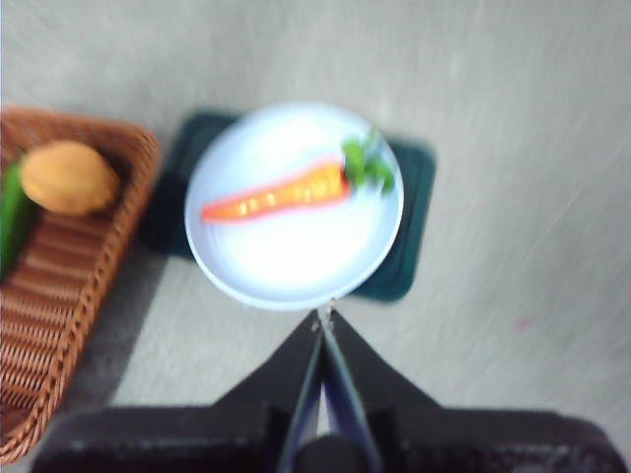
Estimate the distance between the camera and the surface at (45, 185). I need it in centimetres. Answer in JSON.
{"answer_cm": 38.7}

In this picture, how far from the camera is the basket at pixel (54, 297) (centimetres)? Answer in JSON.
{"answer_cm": 40.8}

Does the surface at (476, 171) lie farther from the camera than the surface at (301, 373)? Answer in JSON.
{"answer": true}

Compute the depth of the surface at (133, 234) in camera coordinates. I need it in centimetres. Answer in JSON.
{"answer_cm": 42.6}

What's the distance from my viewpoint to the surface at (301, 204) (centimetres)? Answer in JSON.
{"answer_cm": 40.1}

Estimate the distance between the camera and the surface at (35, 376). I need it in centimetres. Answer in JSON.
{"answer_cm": 37.9}

